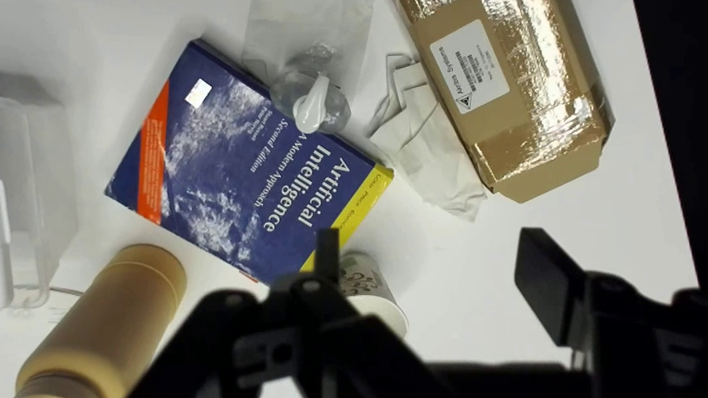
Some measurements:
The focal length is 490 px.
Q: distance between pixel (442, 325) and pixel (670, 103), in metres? 0.70 metres.
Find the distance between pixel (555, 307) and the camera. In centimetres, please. 14 centimetres.
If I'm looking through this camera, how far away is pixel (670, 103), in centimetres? 97 centimetres.
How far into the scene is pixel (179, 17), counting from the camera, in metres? 0.48 metres.
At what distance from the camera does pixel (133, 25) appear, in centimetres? 48 centimetres.
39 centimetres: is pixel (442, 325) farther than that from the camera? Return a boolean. True
